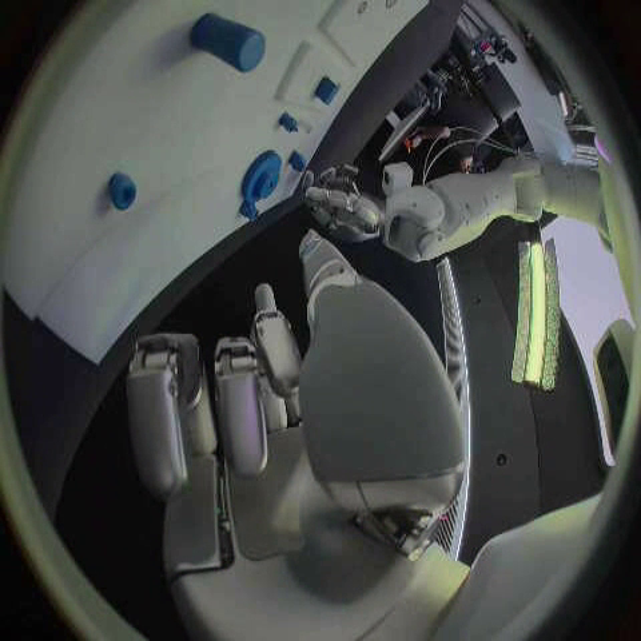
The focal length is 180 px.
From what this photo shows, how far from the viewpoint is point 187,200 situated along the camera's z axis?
12.0cm

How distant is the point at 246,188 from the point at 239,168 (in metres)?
0.026

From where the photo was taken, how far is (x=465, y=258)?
1.808m

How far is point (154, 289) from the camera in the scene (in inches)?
5.77

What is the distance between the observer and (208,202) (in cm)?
14.9

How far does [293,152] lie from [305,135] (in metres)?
0.027

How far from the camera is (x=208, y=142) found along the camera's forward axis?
0.315 ft

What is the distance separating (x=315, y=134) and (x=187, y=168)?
0.708ft

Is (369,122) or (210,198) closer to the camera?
(210,198)

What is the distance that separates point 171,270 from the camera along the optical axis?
159 millimetres

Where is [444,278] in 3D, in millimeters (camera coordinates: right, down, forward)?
(1681, -437, 1973)

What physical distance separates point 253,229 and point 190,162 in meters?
0.245

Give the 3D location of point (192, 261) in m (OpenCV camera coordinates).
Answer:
(-0.154, -0.060, 0.191)

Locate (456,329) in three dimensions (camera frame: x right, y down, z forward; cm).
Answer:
(141.0, 7.3, 147.7)

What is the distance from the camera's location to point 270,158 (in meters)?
0.170

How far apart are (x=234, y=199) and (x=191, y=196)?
0.073 metres

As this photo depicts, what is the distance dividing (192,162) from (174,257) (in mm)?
89

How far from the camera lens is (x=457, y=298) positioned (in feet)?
5.410

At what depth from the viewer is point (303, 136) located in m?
0.207
